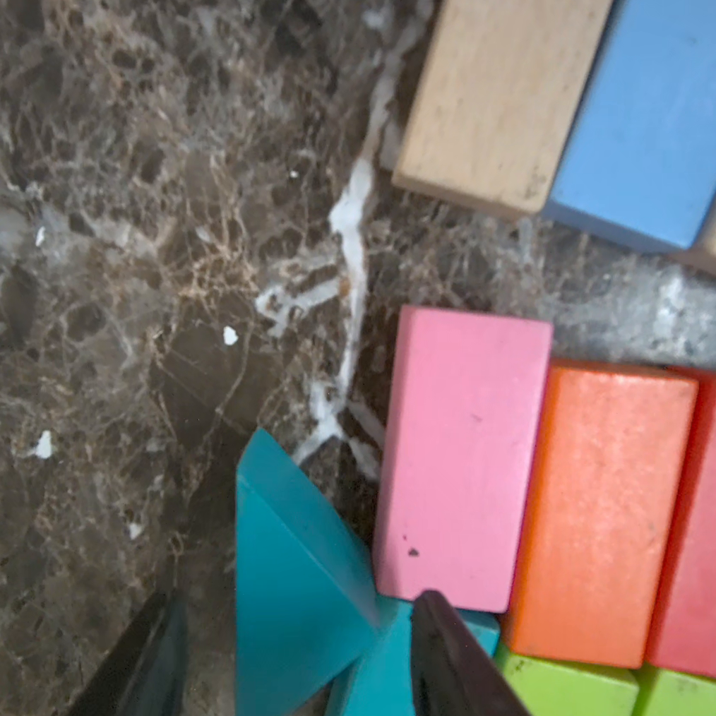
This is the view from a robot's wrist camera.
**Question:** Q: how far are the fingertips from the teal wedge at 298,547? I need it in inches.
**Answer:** 0.7 inches

